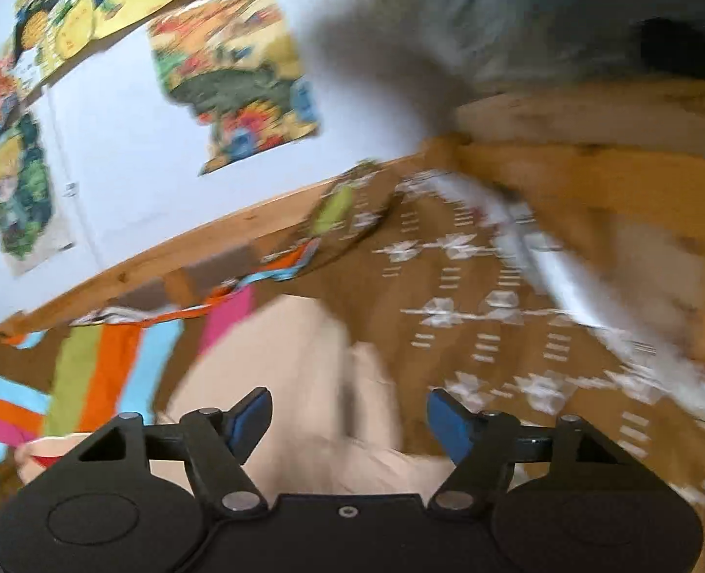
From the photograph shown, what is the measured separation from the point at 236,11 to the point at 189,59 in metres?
0.13

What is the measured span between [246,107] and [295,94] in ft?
0.30

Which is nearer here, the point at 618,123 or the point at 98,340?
the point at 618,123

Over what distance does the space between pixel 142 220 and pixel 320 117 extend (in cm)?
39.4

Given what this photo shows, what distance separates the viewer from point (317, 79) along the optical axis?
0.58 meters

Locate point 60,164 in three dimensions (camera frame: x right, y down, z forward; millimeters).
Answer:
(-621, -273, 559)

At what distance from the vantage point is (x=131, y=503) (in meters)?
0.05

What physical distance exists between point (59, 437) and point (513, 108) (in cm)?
79.7

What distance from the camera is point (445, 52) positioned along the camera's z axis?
1.085 ft

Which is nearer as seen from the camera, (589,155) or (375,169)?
(589,155)

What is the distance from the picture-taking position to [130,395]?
0.45 m

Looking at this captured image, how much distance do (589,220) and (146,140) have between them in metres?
0.71

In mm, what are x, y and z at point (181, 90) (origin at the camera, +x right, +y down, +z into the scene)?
(-313, -369, 552)

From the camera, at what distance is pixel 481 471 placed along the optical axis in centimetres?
6.2

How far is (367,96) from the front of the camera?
23.38 inches

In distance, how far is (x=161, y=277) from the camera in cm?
60.0

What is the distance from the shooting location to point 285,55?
55.3 centimetres

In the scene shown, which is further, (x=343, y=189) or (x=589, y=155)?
(x=343, y=189)

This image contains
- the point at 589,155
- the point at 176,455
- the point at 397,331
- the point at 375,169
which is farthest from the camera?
the point at 375,169

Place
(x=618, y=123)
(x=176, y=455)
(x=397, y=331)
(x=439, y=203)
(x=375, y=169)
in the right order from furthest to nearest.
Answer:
(x=375, y=169)
(x=439, y=203)
(x=397, y=331)
(x=618, y=123)
(x=176, y=455)

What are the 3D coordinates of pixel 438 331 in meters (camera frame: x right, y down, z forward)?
(0.076, 0.039, 0.314)

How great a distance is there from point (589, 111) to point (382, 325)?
0.29 m

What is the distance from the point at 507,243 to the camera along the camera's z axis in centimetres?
35.9
